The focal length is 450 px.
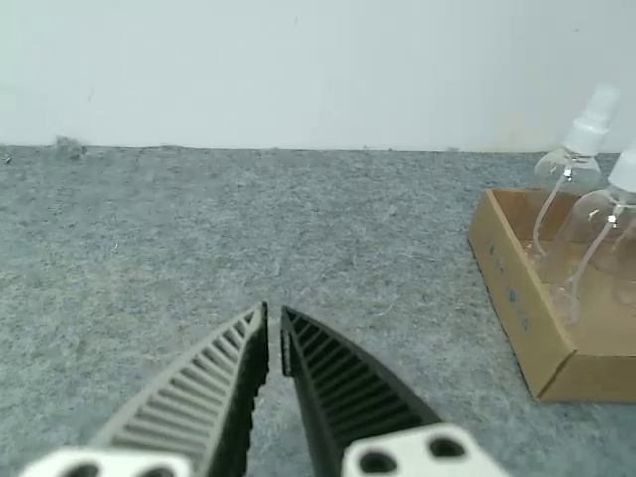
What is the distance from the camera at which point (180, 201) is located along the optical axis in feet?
1.42

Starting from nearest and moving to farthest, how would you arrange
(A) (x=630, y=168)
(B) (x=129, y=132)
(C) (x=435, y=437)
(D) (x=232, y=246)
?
(C) (x=435, y=437), (A) (x=630, y=168), (D) (x=232, y=246), (B) (x=129, y=132)

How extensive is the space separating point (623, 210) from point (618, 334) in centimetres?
11.9

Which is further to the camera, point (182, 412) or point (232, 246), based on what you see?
point (232, 246)

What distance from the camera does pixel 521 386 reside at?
295 mm

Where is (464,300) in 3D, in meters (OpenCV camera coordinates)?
(0.117, 0.047, 0.352)

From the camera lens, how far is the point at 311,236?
40.2 cm

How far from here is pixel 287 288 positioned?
351mm

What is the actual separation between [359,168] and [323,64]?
11.5 cm

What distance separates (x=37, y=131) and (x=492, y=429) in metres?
0.53

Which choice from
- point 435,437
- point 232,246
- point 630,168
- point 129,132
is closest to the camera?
point 435,437

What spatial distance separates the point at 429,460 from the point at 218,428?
3.8cm

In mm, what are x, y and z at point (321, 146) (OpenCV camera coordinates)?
(6, -112, 528)

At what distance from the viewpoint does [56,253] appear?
369 millimetres

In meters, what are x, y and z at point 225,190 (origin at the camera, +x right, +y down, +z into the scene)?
(-0.091, -0.051, 0.450)

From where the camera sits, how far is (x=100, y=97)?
478mm

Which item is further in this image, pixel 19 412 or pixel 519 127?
pixel 519 127

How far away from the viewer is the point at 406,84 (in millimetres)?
490

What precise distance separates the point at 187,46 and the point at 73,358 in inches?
12.39

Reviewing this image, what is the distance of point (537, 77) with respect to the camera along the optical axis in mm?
493

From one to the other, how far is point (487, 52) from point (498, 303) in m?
0.28

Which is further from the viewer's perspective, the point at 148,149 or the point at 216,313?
the point at 148,149

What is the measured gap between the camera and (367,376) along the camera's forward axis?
9.8 centimetres
